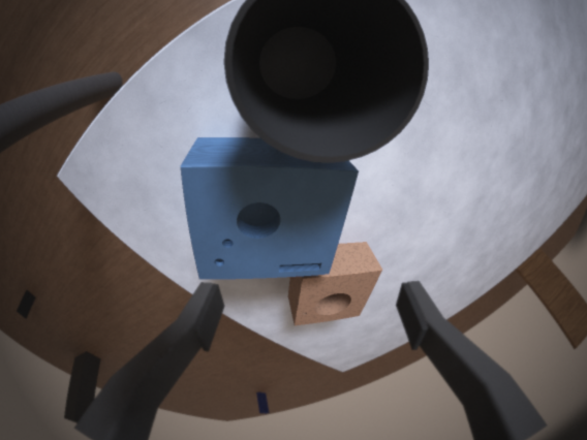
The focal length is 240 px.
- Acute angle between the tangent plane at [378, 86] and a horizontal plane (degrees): 81 degrees
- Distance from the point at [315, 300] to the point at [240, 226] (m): 0.13 meters
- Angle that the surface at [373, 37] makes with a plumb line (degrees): 9 degrees
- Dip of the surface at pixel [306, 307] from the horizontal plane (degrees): 1 degree
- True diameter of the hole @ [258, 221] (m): 0.03 meters
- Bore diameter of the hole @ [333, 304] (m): 0.04 meters
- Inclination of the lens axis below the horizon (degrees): 52 degrees
